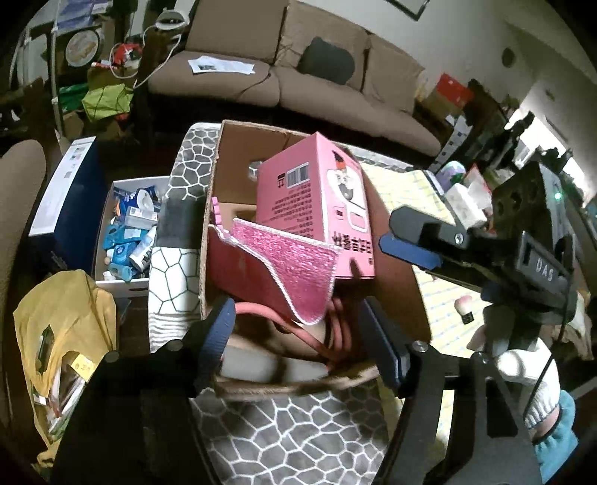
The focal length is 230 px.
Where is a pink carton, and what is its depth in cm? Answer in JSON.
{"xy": [317, 202], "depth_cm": 21.1}
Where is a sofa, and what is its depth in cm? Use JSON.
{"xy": [299, 75], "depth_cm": 105.3}
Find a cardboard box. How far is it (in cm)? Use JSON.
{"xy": [394, 290], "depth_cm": 23.0}
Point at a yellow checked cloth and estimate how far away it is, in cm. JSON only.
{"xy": [440, 299], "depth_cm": 42.7}
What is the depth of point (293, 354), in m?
0.269
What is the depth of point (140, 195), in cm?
61.3
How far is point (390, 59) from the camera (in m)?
1.219
